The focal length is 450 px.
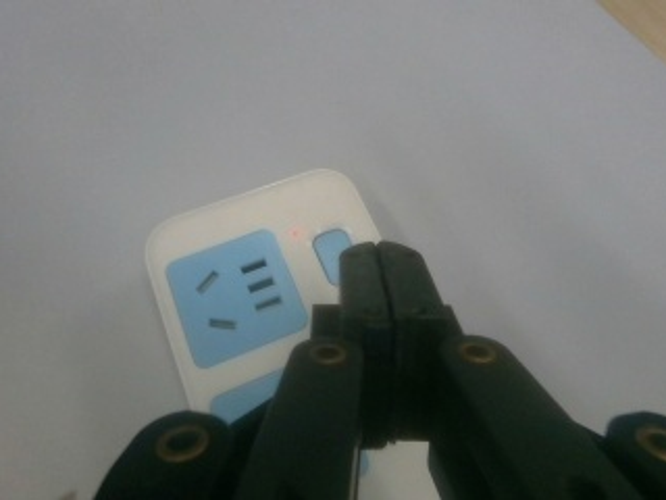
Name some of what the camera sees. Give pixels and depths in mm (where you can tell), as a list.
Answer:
- power strip [238,313]: 133 mm
- tiny red light [296,230]: 145 mm
- small switch [329,251]

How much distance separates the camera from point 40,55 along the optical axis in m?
0.197

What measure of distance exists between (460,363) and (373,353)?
0.017 m

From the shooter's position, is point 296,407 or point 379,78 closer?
point 296,407

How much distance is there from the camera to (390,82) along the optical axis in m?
0.208

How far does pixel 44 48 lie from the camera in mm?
198

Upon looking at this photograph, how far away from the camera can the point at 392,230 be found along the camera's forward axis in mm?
182

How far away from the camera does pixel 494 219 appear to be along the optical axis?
0.613ft

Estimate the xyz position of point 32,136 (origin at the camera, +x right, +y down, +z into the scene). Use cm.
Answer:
(-12.2, -4.6, 18.3)

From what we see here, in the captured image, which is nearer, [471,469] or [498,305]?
[471,469]

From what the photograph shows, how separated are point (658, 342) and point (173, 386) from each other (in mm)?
181

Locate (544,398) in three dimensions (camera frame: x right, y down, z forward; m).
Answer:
(0.029, 0.020, 0.061)

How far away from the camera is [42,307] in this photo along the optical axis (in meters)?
0.159

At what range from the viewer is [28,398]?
0.148m

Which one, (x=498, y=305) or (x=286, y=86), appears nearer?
(x=498, y=305)

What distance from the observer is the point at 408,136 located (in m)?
0.198

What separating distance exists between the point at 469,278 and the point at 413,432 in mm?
105

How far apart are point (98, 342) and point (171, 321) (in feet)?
0.142
